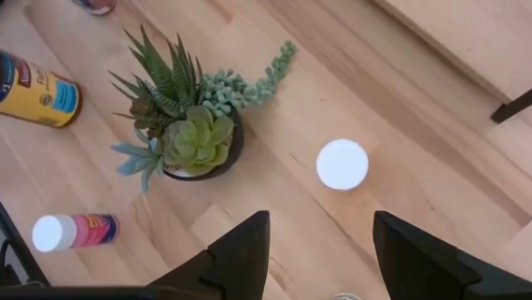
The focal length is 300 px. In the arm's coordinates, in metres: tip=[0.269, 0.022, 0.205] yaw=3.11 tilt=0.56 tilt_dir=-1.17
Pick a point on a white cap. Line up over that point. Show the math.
White cap: pixel (54, 228)
Where the gripper would land: (360, 218)
Error right in the image ≈ -0.306 m
Error up in the image ≈ -0.014 m
Image right, in the arm's axes = (cos(yaw), sin(yaw)) = (cos(3.11), sin(3.11)) = (-1.000, 0.032)
Image up, in the arm's axes = (-sin(yaw), cos(yaw)) = (-0.032, -1.000)
Move = error right × image right + error up × image up = -0.306 × (-1.000, 0.032) + (-0.014) × (-0.032, -1.000) = (0.306, 0.004) m
New position = tip + move = (0.269, 0.022) + (0.306, 0.004) = (0.575, 0.026) m
Length of the move = √(0.306² + 0.004²) = 0.306 m
Already lined up (within 0.02 m)? 0.306 ≥ 0.02, so no
